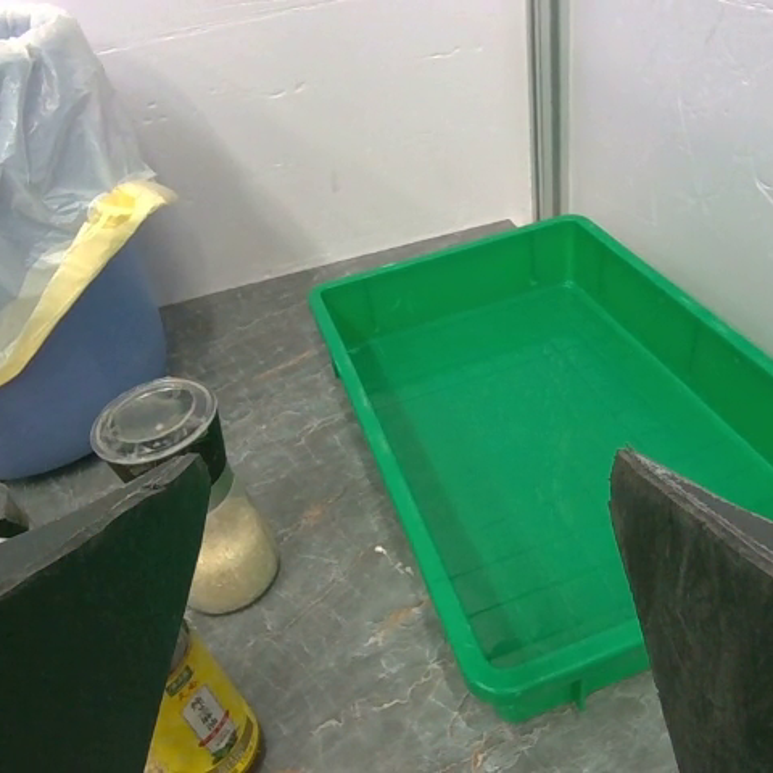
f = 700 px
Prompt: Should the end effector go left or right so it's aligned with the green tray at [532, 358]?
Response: That's right.

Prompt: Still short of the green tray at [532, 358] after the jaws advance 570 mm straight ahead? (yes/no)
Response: no

